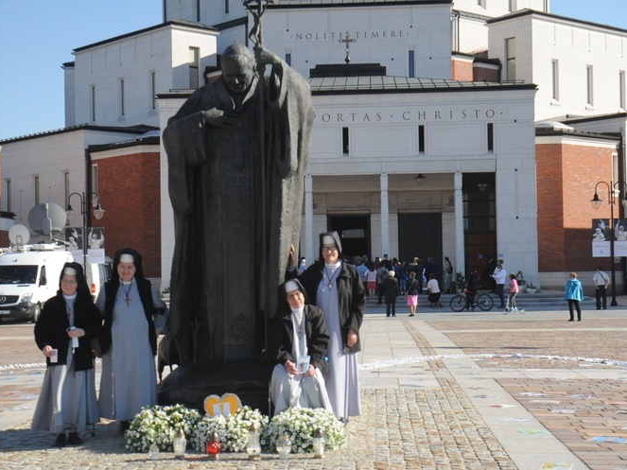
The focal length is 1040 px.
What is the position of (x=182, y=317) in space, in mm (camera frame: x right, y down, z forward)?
(-1318, 831, 10536)

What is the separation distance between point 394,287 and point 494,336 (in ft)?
33.6

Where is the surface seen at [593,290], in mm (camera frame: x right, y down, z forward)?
(12848, 2561, 48050)

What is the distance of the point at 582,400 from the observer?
13.1m

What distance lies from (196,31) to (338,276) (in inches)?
1865

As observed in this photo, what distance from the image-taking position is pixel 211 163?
415 inches

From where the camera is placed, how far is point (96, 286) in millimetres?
36093

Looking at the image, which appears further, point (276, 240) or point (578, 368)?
point (578, 368)

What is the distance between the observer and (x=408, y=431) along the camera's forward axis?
10.8m

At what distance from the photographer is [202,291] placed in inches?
419

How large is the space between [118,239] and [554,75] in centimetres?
2479

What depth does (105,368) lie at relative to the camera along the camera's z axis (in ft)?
35.4

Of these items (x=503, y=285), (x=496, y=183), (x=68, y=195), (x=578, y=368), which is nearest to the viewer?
(x=578, y=368)

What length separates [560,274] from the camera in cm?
4785

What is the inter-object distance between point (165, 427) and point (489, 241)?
4013 cm

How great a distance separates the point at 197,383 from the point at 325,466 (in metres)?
1.91

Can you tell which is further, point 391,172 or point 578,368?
point 391,172

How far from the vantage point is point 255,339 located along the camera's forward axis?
34.5 feet

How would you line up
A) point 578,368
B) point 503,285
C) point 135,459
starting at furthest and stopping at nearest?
point 503,285 > point 578,368 > point 135,459

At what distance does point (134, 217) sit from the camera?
4924 cm

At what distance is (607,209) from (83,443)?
42102 millimetres

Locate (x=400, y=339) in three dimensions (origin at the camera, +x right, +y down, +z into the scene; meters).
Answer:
(2.00, 2.39, 24.00)

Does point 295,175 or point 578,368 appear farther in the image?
point 578,368
